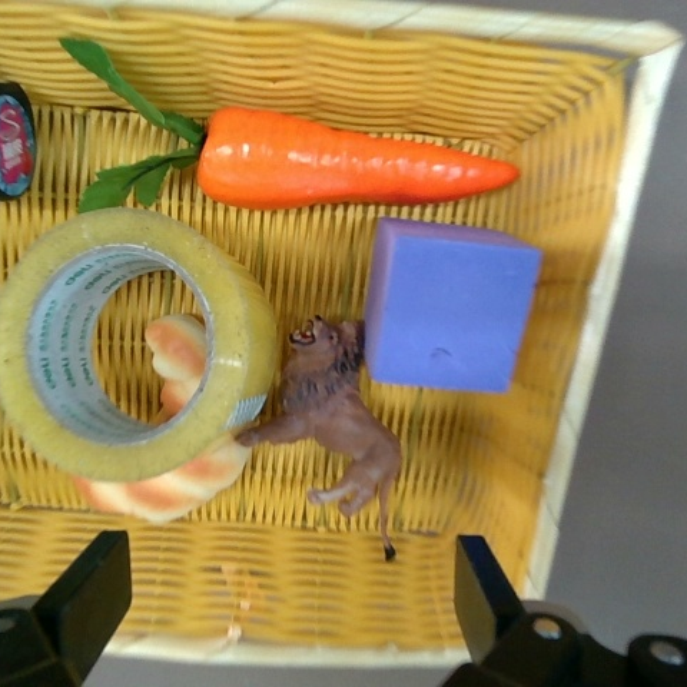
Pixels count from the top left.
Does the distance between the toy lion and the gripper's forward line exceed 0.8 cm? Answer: yes
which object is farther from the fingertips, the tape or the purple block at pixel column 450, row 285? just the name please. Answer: the tape
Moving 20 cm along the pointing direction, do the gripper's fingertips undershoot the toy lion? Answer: no
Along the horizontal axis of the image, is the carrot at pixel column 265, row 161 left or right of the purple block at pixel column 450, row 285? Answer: left
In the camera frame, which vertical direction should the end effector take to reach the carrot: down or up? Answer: up
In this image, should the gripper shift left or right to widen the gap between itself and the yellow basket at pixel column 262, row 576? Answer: right
